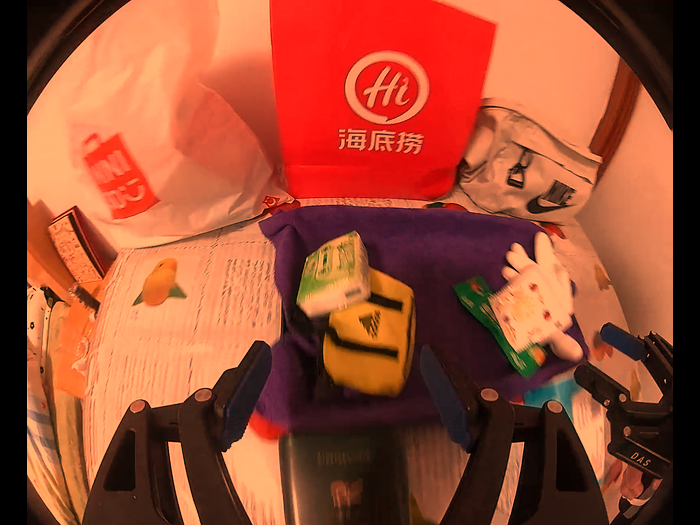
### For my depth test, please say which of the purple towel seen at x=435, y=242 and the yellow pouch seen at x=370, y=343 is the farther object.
the purple towel

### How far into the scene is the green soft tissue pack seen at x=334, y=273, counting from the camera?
around 18.8 centimetres

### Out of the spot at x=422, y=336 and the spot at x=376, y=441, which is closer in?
the spot at x=376, y=441

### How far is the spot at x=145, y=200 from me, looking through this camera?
around 17.2 centimetres

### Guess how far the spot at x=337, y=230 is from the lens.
around 26.4 centimetres

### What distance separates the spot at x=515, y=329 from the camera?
around 20.2 centimetres

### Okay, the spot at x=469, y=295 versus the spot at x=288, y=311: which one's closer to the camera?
the spot at x=288, y=311

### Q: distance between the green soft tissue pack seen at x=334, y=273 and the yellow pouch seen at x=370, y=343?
around 6.2 centimetres

